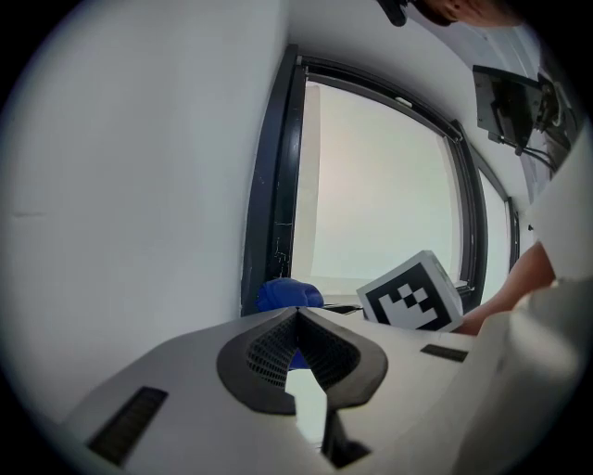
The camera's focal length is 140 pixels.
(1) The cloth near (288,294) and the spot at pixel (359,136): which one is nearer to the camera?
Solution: cloth near (288,294)
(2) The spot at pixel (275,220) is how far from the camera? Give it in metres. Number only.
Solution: 0.25
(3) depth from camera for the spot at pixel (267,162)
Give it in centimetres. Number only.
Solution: 22
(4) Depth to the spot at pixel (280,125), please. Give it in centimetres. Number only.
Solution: 23
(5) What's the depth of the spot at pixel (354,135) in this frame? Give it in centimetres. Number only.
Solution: 38
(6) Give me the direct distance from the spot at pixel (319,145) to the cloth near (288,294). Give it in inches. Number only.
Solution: 16
